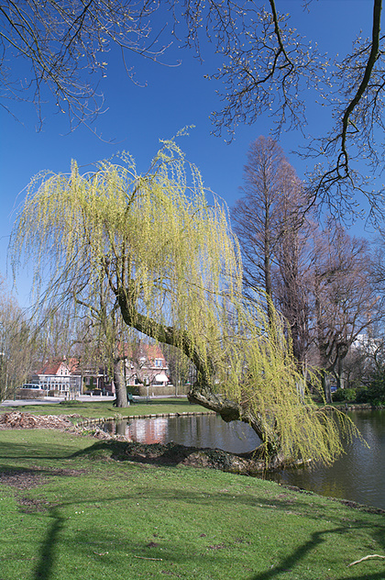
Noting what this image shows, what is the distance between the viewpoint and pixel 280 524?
446cm

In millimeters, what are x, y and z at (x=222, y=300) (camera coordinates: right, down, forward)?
(482, 170, 6215)

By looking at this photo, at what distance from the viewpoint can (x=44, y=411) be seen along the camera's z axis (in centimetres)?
1873

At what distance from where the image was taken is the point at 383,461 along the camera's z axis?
9.74 meters

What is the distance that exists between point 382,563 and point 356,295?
2312cm

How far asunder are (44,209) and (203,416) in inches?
738

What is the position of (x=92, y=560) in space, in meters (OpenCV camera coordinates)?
(-0.79, 2.12, 3.02)

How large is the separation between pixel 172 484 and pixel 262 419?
264 centimetres

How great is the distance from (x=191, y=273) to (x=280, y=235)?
1.42m

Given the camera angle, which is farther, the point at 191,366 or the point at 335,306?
the point at 335,306

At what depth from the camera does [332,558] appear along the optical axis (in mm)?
3613

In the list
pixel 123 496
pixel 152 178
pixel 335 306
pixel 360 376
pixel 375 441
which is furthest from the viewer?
pixel 360 376

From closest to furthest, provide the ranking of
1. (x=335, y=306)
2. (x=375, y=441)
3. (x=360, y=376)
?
(x=375, y=441), (x=335, y=306), (x=360, y=376)

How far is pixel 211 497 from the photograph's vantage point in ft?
18.0

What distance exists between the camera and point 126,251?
5.87 metres

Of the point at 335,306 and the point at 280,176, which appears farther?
the point at 335,306

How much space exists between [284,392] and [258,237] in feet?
27.6

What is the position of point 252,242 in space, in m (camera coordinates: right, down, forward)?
(2.31, -1.82, 14.80)

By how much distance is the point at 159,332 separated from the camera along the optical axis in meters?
6.04

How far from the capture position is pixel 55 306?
543 cm

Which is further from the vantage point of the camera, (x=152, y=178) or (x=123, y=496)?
(x=152, y=178)

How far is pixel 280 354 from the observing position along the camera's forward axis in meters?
7.45

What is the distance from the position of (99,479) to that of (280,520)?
9.52 ft
